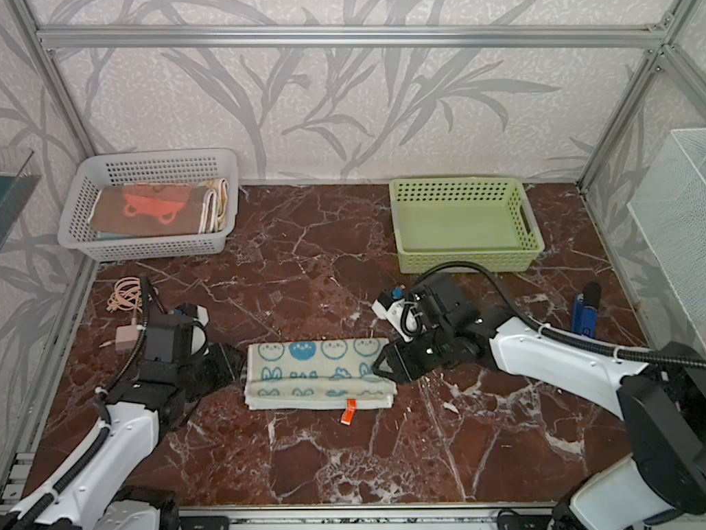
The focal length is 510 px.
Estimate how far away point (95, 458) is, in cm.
51.0
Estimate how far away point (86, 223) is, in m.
1.10
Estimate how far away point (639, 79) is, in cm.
104.3
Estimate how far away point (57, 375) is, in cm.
95.0
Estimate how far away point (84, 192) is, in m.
1.13
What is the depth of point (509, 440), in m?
0.86
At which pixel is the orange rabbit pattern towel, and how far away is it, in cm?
(215, 211), 110.3 cm
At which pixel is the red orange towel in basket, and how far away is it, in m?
(138, 209), 1.108 m
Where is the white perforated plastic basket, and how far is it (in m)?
(94, 169), 1.162 m
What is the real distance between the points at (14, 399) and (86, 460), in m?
0.55
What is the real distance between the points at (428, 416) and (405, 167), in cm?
61.5
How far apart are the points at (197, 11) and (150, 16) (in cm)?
9.1
